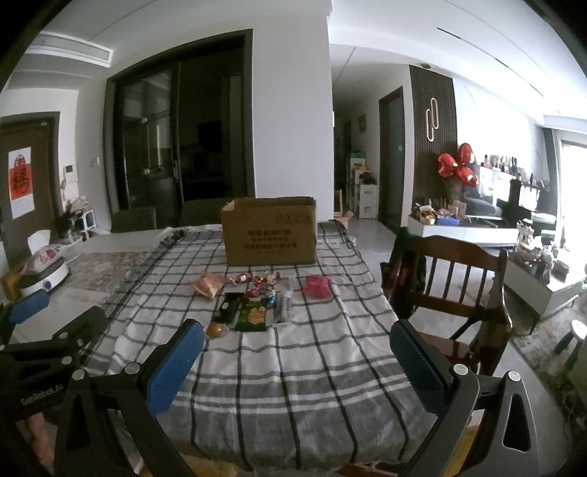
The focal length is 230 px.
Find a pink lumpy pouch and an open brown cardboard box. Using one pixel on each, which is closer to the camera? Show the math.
Pink lumpy pouch: pixel (317, 286), depth ≈ 45.0 cm
Open brown cardboard box: pixel (269, 235), depth ≈ 54.6 cm
Comparison: 45.0 < 54.6
Closer: pink lumpy pouch
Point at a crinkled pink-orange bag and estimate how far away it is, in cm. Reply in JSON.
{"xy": [207, 284], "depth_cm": 44.7}
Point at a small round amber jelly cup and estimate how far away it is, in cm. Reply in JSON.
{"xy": [215, 330], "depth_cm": 34.4}
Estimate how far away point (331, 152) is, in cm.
157.1
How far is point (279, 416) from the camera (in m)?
0.21
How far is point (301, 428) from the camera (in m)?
0.20
